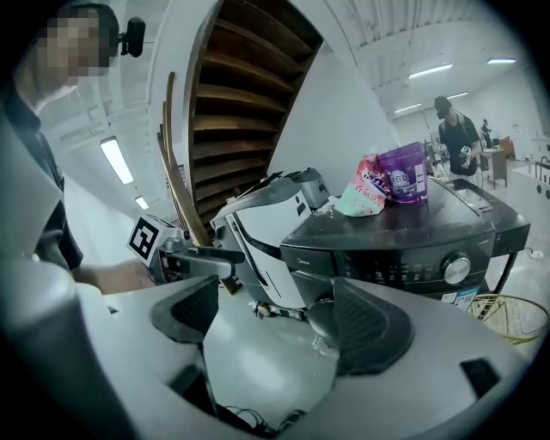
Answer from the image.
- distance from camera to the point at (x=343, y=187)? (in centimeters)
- The point at (x=343, y=187) has a depth from the camera of 143.9 centimeters.
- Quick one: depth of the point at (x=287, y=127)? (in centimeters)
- From the lens, the point at (x=287, y=127) is about 150.0 centimeters away.
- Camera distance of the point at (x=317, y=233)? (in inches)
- The distance between the lens and the point at (x=317, y=233) is 16.1 inches.
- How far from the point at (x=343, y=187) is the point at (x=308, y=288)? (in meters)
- The 3D distance between the point at (x=308, y=288) and the point at (x=343, y=187) comes to 1.365 meters.
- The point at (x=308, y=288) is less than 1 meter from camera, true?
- yes
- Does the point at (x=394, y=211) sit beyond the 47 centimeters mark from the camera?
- no
